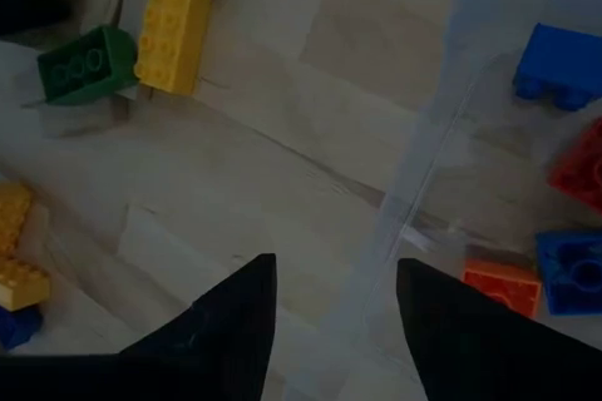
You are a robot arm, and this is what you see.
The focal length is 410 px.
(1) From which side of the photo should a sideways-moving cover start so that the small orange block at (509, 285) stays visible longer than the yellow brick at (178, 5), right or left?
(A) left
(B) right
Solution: A
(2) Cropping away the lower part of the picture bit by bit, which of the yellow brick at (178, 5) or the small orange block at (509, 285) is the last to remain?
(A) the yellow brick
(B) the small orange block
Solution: A
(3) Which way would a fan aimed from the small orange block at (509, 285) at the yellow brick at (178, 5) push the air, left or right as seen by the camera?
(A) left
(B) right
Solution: A
